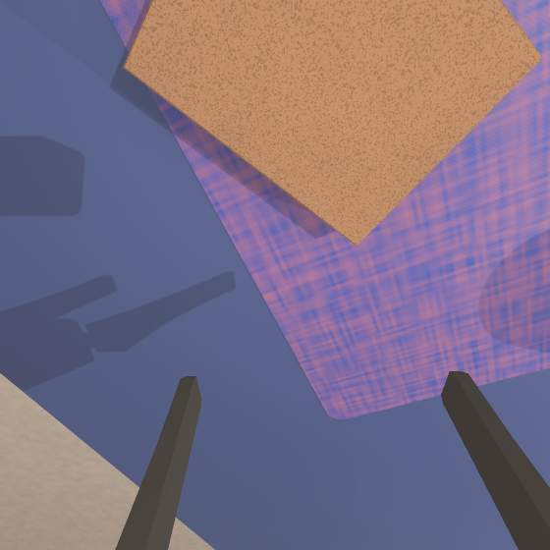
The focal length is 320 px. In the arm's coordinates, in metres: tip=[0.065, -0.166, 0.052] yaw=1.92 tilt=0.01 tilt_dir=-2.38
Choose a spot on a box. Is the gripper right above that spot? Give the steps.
Box: at (334, 88)
Going straight down, the gripper lands at: (298, 229)
Error right in the picture ≈ 0.011 m
Error up in the picture ≈ 0.069 m
Picture right, in the arm's axes = (cos(yaw), sin(yaw)) = (cos(1.92), sin(1.92)) = (-0.342, 0.940)
Picture up, in the arm's axes = (-sin(yaw), cos(yaw)) = (-0.940, -0.342)
Move = error right × picture right + error up × picture up = 0.011 × (-0.342, 0.940) + 0.069 × (-0.940, -0.342) = (-0.069, -0.013) m
Goal = tip + move = (0.065, -0.166) + (-0.069, -0.013) = (-0.004, -0.179) m
Length of the move = √((-0.069)² + (-0.013)²) = 0.070 m
Lined up (within 0.02 m)? 0.070 ≥ 0.02, so no
